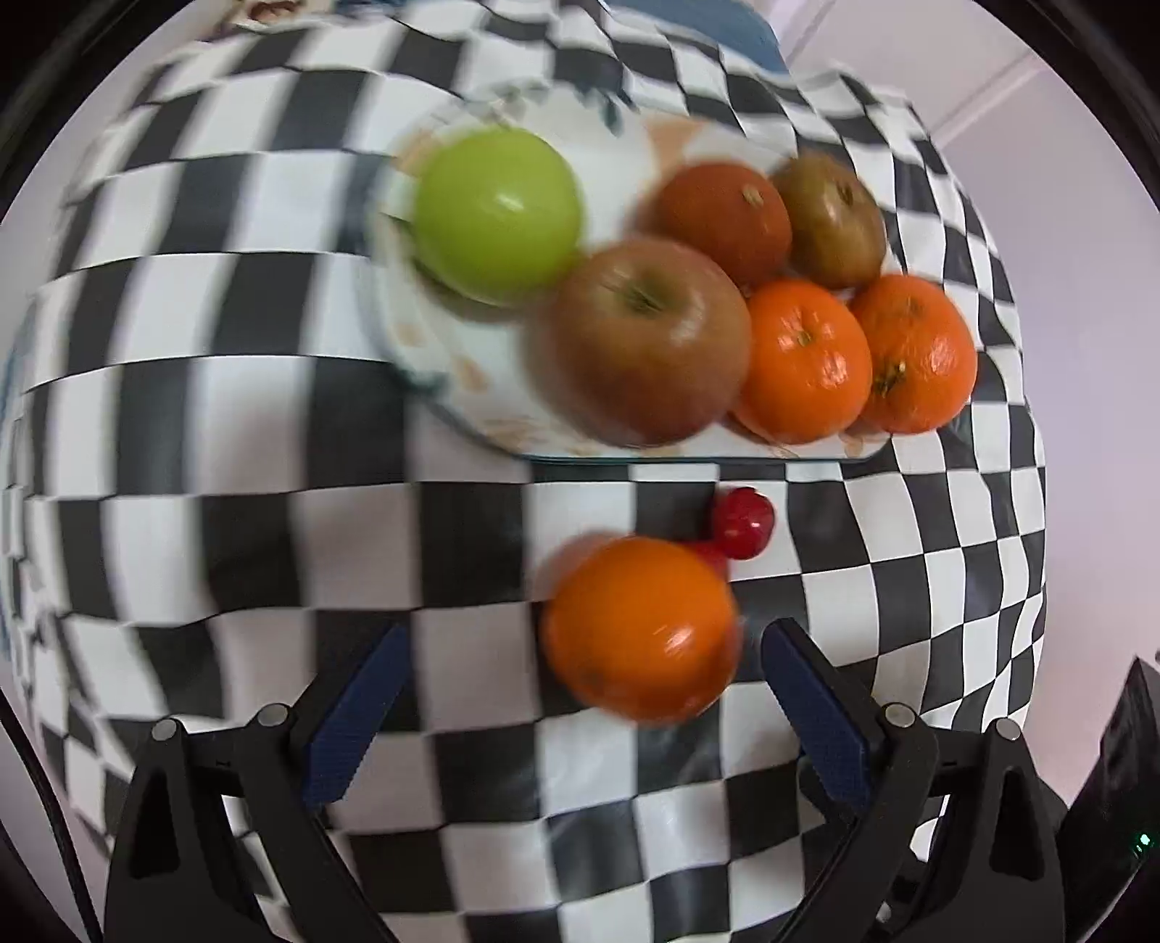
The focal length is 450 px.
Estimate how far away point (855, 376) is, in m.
0.132
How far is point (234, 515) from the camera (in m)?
0.106
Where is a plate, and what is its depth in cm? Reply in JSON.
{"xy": [407, 327], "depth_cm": 12.7}
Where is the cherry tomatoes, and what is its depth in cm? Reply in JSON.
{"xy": [742, 523], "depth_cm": 14.6}
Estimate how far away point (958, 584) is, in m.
0.174
